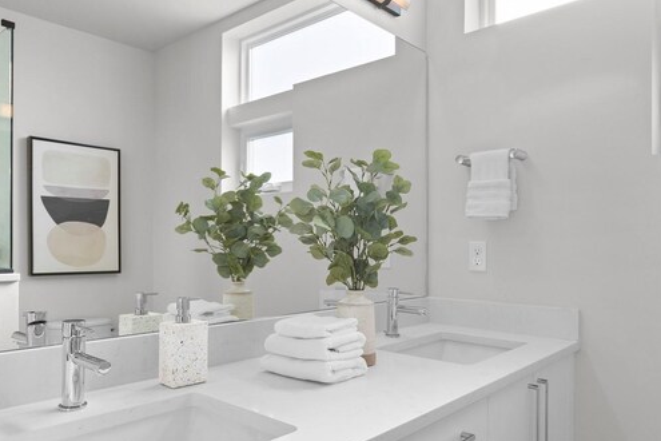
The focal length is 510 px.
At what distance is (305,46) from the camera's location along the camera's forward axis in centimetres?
169

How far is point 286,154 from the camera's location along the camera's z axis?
1600 mm

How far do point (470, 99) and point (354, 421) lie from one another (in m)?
1.49

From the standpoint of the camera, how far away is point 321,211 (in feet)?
4.58

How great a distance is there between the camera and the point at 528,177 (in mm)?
1868

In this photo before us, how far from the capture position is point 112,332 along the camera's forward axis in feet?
3.68

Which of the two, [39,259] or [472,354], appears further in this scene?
[472,354]

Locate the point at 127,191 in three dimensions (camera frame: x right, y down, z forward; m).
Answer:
(-0.46, -0.06, 1.14)

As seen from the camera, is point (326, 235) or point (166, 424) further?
point (326, 235)

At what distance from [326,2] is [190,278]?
1055mm

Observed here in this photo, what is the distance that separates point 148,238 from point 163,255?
55mm

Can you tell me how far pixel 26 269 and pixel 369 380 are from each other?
30.8 inches

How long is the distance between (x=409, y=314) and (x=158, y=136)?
4.06ft

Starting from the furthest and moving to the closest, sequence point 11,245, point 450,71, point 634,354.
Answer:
1. point 450,71
2. point 634,354
3. point 11,245

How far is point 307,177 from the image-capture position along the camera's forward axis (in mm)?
1636

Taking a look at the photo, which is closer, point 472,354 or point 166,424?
point 166,424

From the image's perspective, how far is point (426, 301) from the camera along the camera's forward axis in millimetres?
2101

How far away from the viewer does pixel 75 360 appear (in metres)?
0.92

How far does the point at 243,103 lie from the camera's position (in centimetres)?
149

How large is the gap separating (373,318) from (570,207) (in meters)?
0.85

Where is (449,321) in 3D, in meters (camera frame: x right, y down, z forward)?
(0.48, 0.41, 2.04)

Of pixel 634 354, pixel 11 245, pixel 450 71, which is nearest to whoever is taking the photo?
pixel 11 245

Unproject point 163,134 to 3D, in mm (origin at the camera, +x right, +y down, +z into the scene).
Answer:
(-403, -207, 1222)
